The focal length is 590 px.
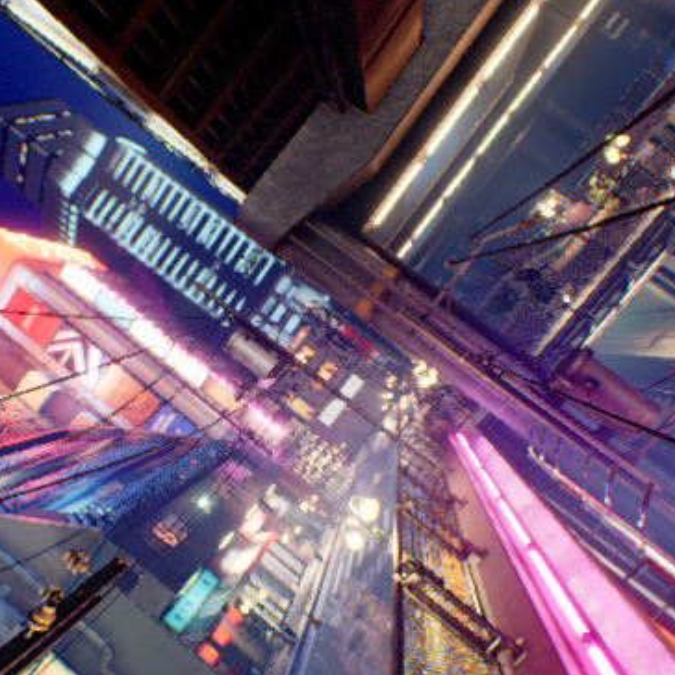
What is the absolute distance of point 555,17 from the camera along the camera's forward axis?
30835mm

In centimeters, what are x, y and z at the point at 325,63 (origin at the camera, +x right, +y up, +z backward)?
(-39, 613, -1425)

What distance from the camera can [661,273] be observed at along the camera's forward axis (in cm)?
2601

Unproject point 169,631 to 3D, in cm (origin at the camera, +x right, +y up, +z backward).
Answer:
(-550, -964, -1802)

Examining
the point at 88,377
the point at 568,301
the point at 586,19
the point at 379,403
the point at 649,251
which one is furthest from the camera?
the point at 379,403

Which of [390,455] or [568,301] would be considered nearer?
[568,301]

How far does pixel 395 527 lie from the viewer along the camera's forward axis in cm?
704

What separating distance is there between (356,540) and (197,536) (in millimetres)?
12641

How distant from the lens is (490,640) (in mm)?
5517

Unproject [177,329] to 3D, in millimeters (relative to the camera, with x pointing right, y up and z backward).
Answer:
(-15593, 647, -55738)

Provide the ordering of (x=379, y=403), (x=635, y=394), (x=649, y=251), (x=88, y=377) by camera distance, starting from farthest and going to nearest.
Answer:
(x=379, y=403) > (x=88, y=377) > (x=649, y=251) > (x=635, y=394)

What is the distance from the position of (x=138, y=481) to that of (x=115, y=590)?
23.4 ft

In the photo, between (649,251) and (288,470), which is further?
(288,470)

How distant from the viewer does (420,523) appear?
7.90 metres

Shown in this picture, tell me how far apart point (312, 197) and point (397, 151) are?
299 centimetres

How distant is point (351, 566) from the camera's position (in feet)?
71.1

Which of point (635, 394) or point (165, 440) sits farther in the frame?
point (165, 440)

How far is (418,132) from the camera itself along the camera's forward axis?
17.4 metres

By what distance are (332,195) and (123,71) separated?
793cm

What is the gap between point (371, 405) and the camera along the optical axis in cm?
6410

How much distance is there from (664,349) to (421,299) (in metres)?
17.8

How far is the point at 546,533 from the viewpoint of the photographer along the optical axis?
28.9ft

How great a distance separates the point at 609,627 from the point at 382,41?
1207 cm
